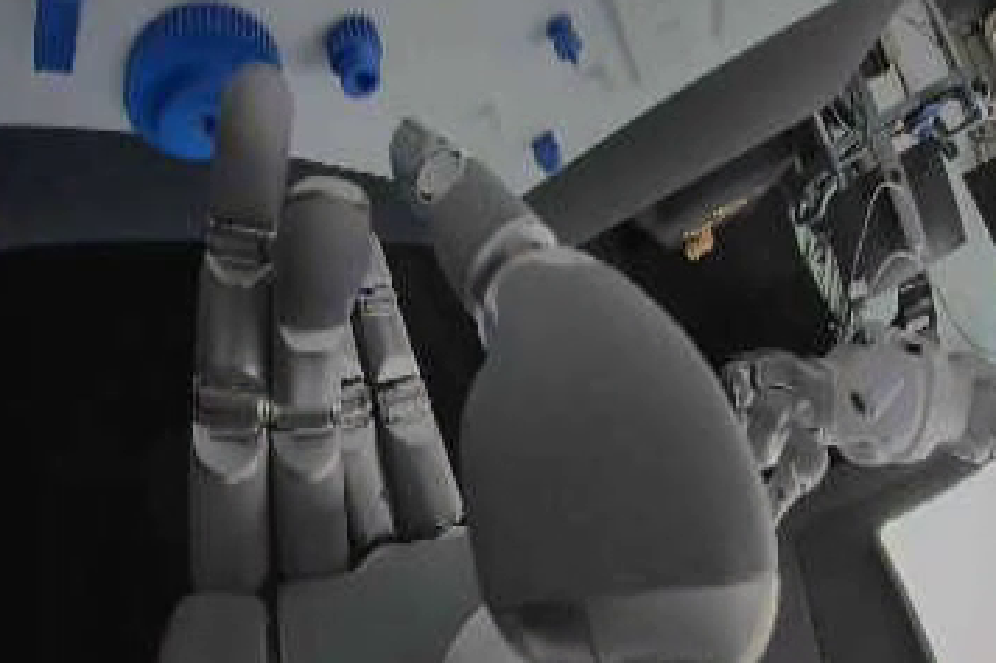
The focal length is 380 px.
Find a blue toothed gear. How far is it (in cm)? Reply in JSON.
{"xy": [353, 48], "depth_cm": 12.0}
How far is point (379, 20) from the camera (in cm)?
12.9
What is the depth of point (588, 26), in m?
0.170
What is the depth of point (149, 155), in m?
0.136
